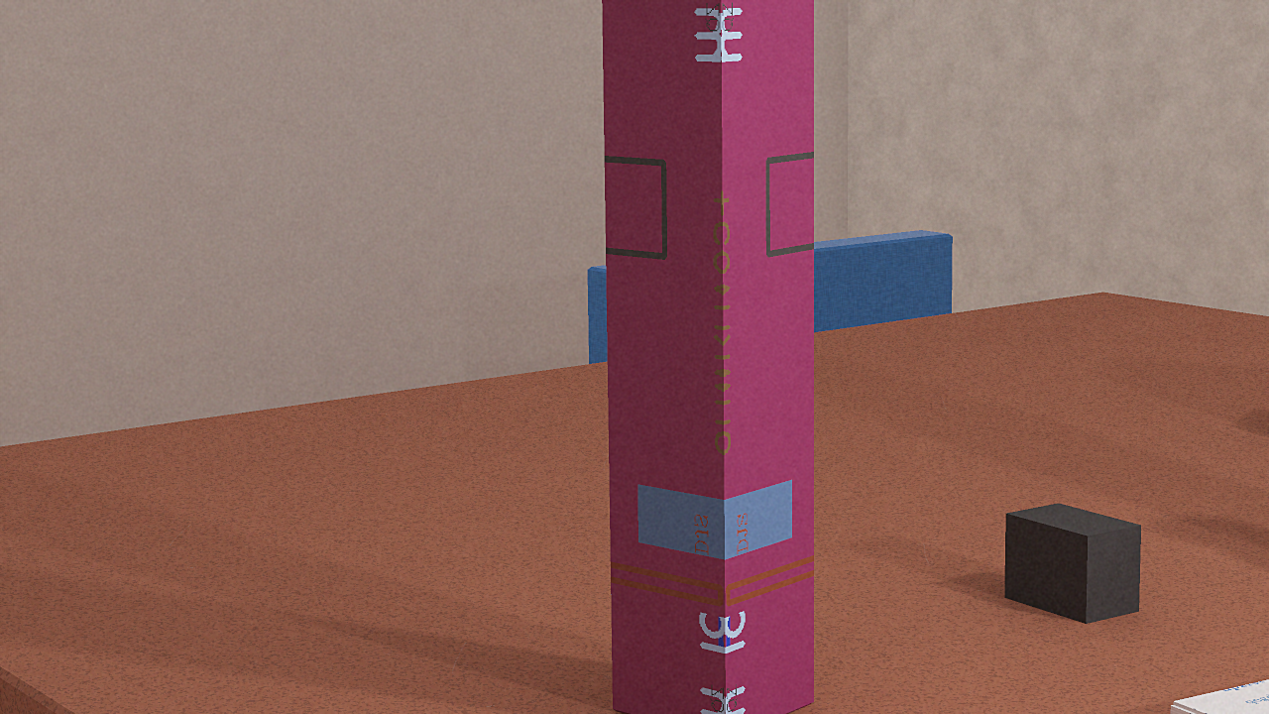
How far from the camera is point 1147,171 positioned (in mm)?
4174

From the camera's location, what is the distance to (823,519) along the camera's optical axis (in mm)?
885

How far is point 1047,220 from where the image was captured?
437.2 centimetres

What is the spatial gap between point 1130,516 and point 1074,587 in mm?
144

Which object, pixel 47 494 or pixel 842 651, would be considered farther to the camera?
pixel 47 494

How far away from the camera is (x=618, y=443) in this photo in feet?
2.134

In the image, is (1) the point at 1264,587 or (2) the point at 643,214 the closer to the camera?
(2) the point at 643,214

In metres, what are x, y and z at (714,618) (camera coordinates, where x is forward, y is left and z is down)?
(0.637, -0.022, 0.071)

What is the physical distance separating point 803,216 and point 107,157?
3.251 m

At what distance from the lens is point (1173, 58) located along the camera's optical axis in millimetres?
4100

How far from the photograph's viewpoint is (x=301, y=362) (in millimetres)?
4031

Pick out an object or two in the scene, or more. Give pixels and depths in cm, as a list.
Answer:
- block (1073,562): 74.7 cm

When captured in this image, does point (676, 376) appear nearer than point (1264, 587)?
Yes

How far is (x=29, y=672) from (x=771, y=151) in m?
0.278

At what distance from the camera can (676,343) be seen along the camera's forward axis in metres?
0.632

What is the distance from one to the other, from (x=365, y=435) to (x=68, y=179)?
2.803 metres

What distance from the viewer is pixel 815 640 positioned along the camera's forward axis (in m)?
0.732

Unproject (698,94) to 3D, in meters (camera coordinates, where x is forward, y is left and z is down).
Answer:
(0.615, -0.017, -0.069)
